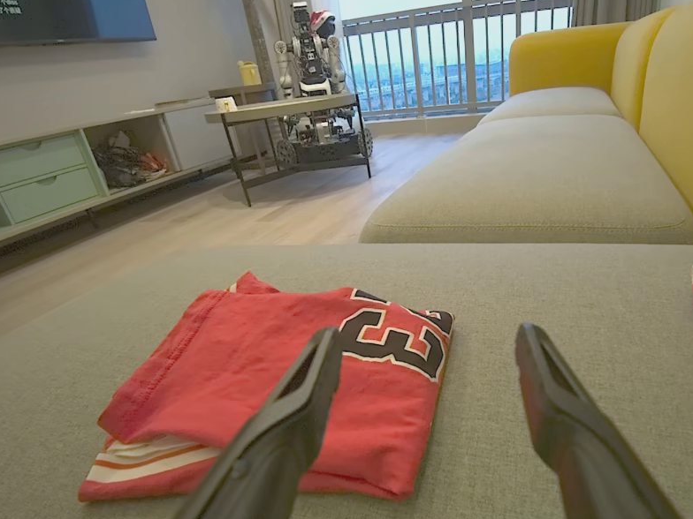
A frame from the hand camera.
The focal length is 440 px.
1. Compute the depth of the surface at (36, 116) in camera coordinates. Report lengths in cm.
242.3 cm
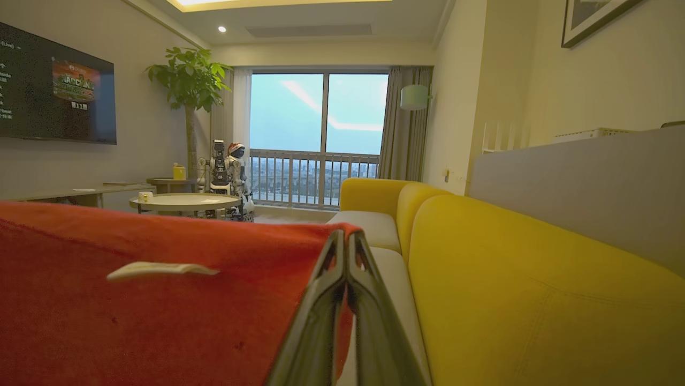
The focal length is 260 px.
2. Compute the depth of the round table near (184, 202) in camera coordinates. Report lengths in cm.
192.7 cm
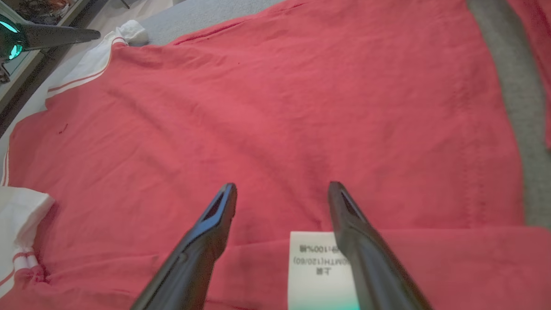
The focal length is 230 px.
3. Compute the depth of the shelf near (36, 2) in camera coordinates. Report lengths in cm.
183.0 cm
